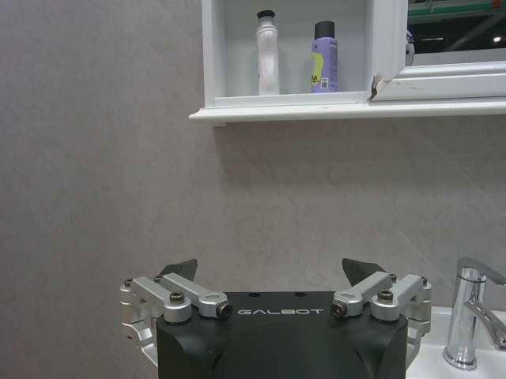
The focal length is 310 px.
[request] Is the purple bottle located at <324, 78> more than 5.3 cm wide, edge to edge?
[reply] no
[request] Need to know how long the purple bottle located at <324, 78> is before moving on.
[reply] 11.6 cm
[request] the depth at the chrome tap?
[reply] 48.9 cm
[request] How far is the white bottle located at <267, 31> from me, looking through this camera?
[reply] 52.2 cm
